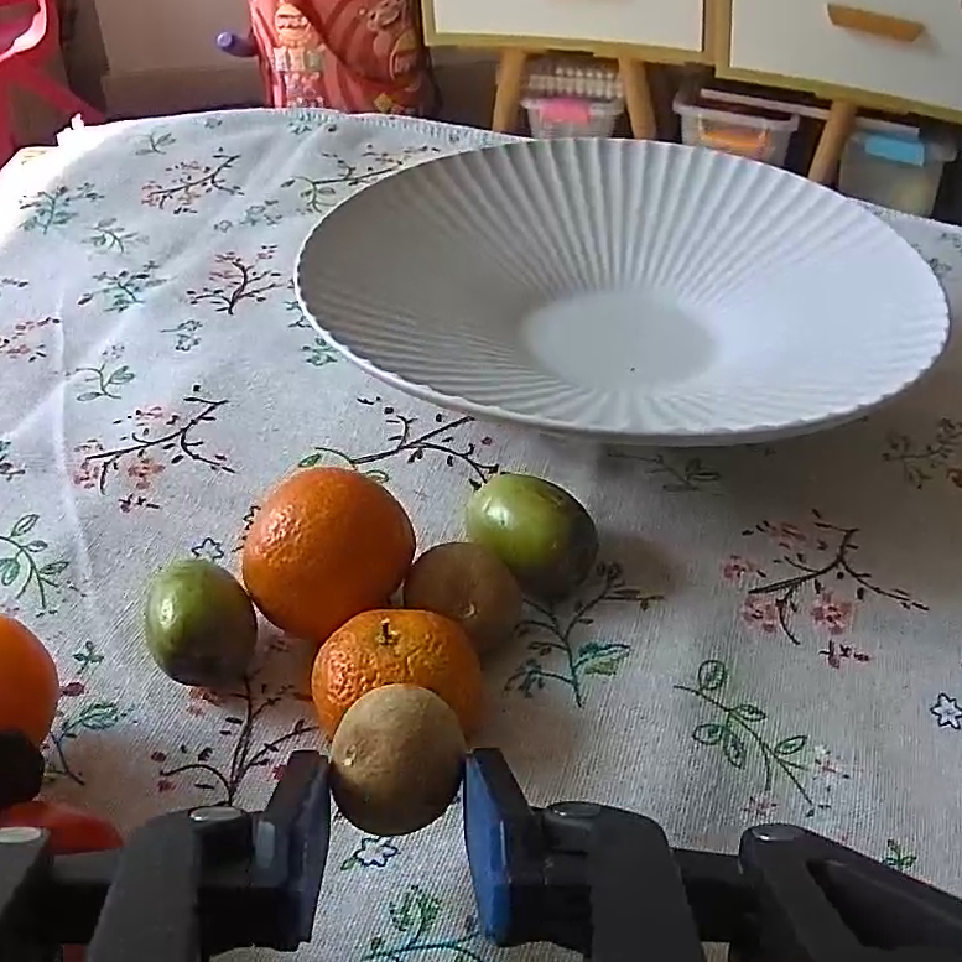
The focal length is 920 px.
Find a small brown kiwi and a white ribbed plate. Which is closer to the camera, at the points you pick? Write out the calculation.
Small brown kiwi: at (396, 759), depth ≈ 13.4 cm
White ribbed plate: at (836, 297), depth ≈ 27.5 cm
Comparison: 13.4 < 27.5
Closer to the camera: small brown kiwi
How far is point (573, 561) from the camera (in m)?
0.216
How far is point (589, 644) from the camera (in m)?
0.214
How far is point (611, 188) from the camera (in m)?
0.339
